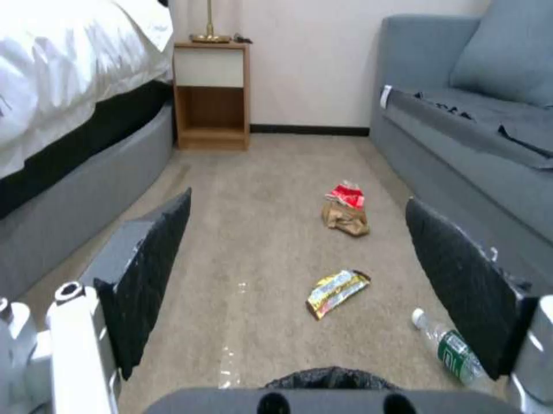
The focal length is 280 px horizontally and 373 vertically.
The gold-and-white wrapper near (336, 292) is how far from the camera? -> 30.1 in
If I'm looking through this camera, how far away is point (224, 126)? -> 73.4 in
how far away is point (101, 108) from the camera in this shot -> 37.7 in
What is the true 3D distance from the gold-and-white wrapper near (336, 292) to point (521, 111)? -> 35.5 in
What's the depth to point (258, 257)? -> 35.2 in
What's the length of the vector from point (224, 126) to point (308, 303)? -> 52.8 in
